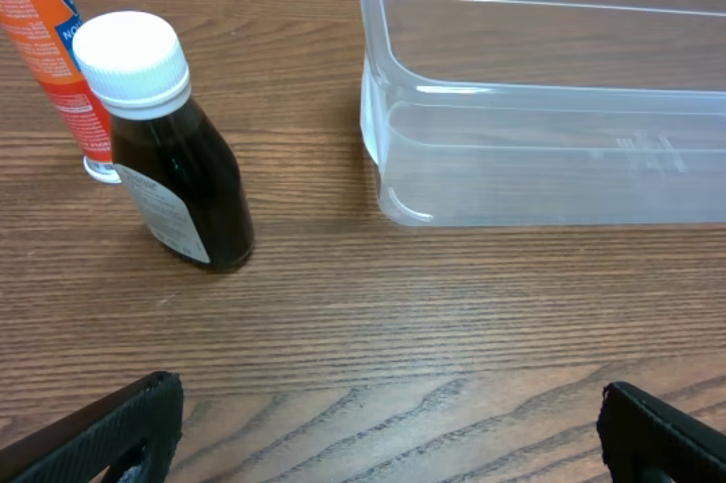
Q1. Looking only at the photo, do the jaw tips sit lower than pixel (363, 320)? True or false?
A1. True

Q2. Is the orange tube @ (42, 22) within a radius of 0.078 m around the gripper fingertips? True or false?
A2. False

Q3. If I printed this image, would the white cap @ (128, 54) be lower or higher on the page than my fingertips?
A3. Higher

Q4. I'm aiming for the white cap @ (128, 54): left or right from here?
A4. left

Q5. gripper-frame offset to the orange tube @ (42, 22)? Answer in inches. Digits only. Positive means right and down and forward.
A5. -5.2, -3.0, 4.6

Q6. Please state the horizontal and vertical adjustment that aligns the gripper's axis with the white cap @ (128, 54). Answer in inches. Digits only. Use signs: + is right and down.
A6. -3.0, -2.6

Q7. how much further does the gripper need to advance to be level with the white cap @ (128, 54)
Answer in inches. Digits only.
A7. 2.7

